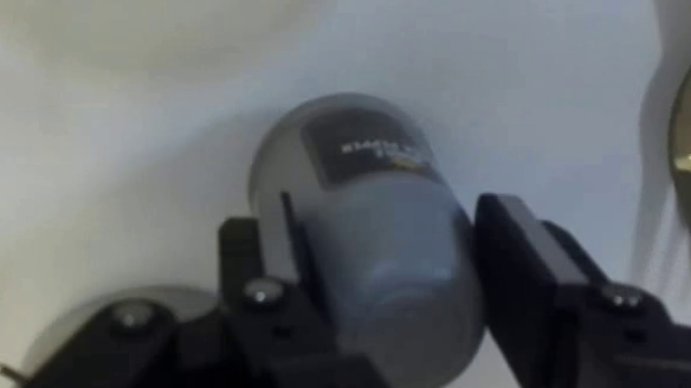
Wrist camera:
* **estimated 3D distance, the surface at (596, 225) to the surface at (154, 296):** 11.5cm.
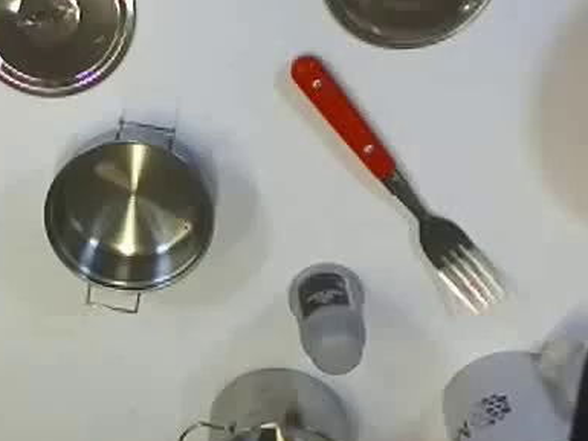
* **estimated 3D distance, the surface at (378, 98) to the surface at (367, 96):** 0.6cm.
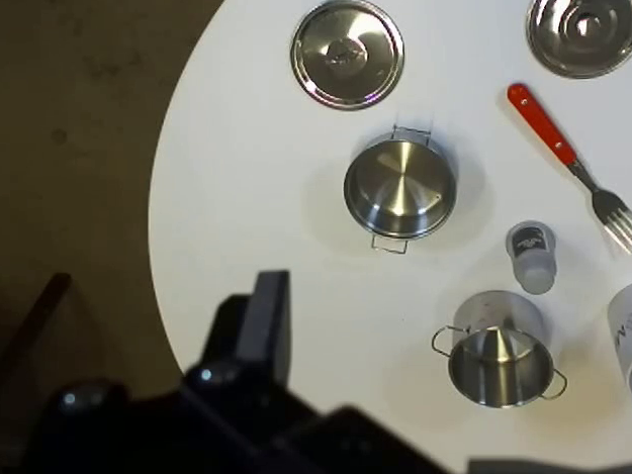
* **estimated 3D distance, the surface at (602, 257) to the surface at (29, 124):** 148.1cm.
